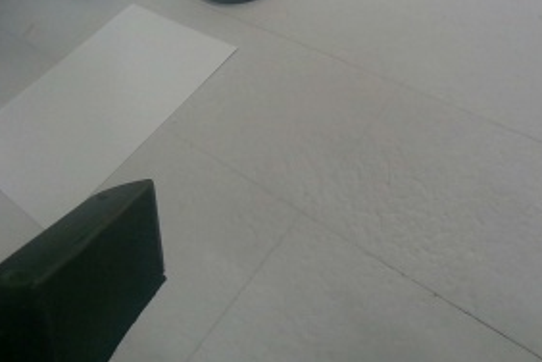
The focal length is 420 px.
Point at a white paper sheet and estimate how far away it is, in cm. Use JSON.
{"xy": [54, 143], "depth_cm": 24.0}
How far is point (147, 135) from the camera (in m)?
0.234
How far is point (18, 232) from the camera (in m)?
0.211
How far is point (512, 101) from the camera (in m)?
0.215
